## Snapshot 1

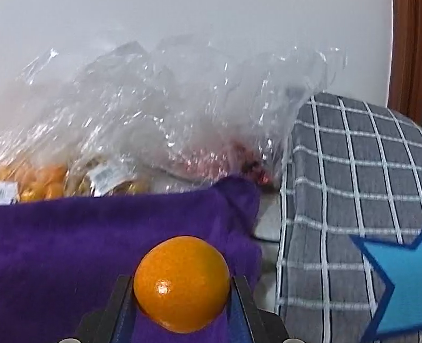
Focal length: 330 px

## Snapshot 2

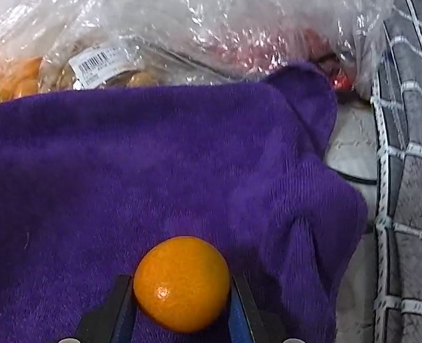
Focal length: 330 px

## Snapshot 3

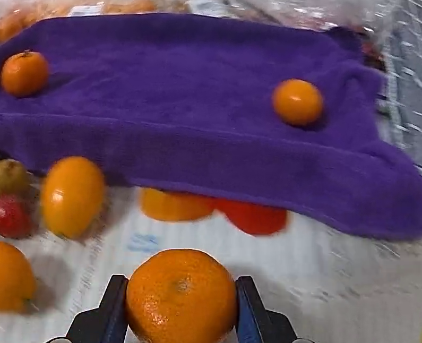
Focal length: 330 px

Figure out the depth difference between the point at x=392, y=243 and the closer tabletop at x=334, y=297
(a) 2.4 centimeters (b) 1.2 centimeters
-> (a) 2.4 centimeters
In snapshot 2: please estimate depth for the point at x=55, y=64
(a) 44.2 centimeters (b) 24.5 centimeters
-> (b) 24.5 centimeters
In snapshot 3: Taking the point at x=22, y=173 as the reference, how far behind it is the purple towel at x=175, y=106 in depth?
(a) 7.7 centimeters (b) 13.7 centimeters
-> (a) 7.7 centimeters
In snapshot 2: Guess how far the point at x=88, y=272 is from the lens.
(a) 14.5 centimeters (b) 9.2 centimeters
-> (a) 14.5 centimeters
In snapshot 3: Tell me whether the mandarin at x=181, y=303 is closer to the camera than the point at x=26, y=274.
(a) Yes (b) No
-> (a) Yes
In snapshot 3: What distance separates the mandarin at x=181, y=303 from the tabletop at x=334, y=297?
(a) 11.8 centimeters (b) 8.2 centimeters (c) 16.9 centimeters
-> (b) 8.2 centimeters
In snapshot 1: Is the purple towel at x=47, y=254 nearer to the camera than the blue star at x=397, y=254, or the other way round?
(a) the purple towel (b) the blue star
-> (b) the blue star
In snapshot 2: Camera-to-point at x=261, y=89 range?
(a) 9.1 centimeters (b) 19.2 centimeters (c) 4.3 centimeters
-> (b) 19.2 centimeters
